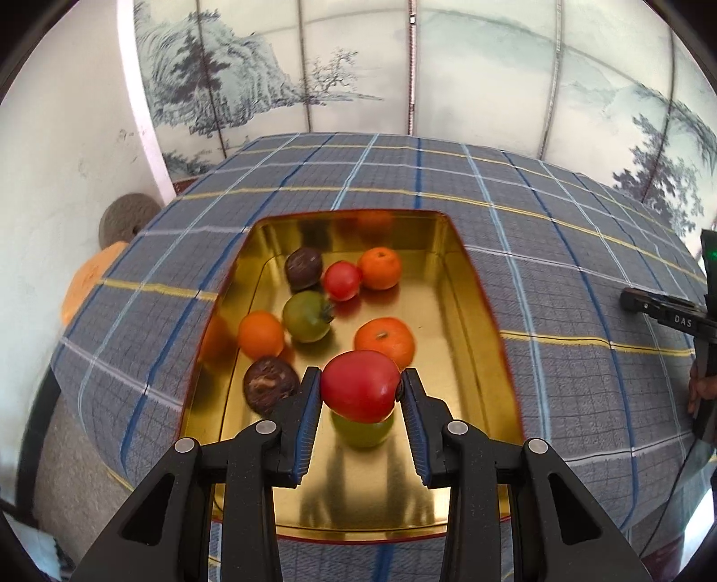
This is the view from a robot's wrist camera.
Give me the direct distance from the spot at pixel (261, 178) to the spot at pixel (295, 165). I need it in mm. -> Measured point to point, the spot at pixel (261, 178) and the spot at pixel (295, 165) are 71 millimeters apart.
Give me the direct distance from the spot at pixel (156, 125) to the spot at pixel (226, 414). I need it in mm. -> Measured point to point, the spot at pixel (156, 125) and the spot at pixel (226, 414) are 1768 millimeters apart.
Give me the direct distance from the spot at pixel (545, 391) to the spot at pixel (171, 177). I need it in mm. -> Measured point to point, the spot at pixel (545, 391) and the spot at pixel (171, 177) are 1954 millimeters apart.
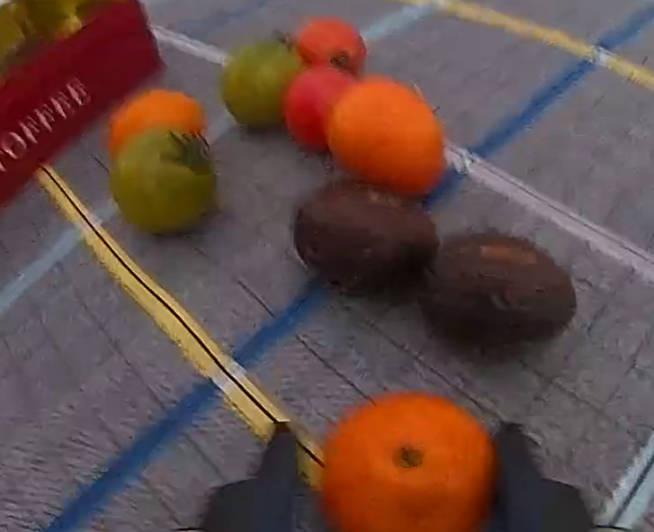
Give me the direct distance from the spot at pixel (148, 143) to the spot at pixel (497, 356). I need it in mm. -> Measured point to point, the spot at pixel (148, 143) and the spot at pixel (497, 356) are 128 millimeters apart.
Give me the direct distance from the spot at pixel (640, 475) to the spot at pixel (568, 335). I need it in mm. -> Measured point to point, the spot at pixel (640, 475) and the spot at pixel (568, 335) are 45 millimeters apart.
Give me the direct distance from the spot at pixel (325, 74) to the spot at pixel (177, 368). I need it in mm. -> Measured point to point, the spot at pixel (325, 74) and the spot at pixel (177, 368) are 116 millimeters apart.
